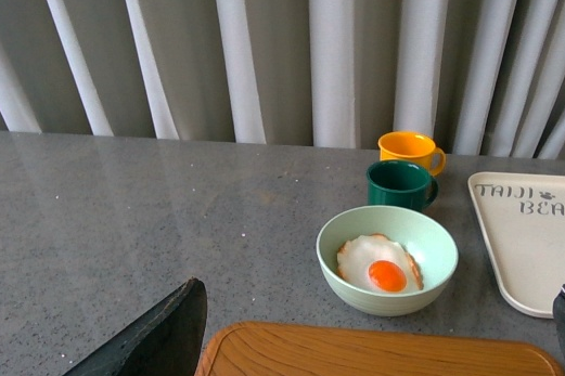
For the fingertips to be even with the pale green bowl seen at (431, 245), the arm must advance twenty-seven centimetres.
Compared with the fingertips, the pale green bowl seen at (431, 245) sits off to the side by eight centimetres to the right.
